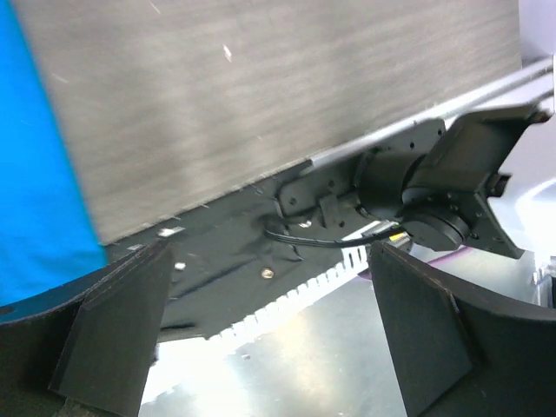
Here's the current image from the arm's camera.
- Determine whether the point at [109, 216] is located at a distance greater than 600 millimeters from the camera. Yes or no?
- no
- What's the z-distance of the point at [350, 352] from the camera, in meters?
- The camera is separated from the point at [350, 352] by 0.361 meters.
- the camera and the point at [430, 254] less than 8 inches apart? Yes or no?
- no
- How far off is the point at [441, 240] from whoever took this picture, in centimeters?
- The z-distance from the camera to the point at [441, 240] is 21.3 centimeters.
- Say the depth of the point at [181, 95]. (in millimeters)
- The point at [181, 95] sits 240 millimeters from the camera.
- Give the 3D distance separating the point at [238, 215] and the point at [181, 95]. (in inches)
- Measured point to point, the point at [238, 215] and the point at [181, 95] are 3.9 inches apart.
